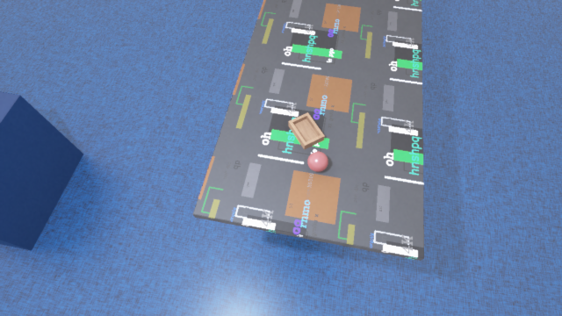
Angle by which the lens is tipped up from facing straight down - 28°
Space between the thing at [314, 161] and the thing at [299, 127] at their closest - 36 millimeters
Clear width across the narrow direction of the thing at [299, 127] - 50 millimeters
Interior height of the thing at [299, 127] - 16 millimeters
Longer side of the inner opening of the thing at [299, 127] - 78 millimeters
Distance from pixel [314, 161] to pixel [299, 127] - 149 millimeters
